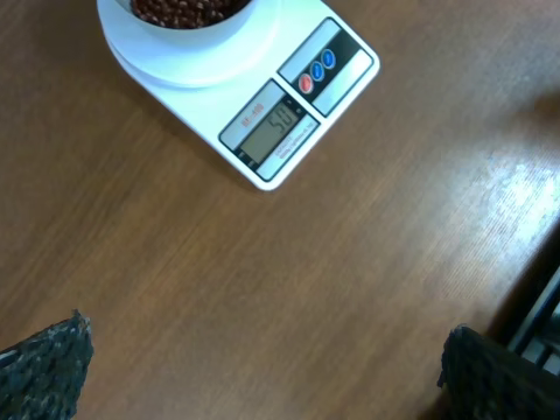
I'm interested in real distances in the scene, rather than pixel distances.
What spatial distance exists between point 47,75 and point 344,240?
0.957 ft

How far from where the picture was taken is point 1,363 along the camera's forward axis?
68 millimetres

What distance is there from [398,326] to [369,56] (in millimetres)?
230

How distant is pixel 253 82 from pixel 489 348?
0.885ft

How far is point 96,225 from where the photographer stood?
311 mm

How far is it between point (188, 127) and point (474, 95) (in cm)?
25.7

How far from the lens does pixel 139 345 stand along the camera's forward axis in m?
0.304

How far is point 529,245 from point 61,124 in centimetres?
41.9

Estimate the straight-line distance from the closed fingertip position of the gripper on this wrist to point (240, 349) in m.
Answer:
0.231

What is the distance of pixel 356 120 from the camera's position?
334 mm

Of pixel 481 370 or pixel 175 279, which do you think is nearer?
pixel 481 370

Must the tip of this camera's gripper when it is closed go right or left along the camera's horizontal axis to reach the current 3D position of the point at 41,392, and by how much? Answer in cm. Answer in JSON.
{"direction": "left", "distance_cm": 4.6}

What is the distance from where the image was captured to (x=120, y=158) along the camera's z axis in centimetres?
31.7

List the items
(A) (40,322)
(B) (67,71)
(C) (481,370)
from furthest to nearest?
(B) (67,71) > (A) (40,322) > (C) (481,370)

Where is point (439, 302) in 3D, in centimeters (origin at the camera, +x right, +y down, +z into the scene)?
(13.6, 7.9, 32.5)

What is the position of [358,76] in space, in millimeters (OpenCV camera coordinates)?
(66, -113, 320)

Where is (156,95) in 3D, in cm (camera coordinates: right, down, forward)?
(-9.8, -9.2, 30.0)

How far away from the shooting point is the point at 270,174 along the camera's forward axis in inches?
12.12

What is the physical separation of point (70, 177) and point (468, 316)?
358mm

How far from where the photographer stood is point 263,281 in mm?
316

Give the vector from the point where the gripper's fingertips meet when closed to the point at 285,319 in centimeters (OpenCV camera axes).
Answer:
(0.7, 5.7, 21.9)

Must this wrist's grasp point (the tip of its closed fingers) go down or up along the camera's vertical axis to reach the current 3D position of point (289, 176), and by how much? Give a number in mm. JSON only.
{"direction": "up", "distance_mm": 62}

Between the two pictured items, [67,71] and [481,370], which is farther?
[67,71]

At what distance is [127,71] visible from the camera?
0.298m

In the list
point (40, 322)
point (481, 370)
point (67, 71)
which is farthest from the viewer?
point (67, 71)

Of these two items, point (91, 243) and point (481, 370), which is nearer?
point (481, 370)

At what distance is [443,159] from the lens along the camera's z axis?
1.104ft
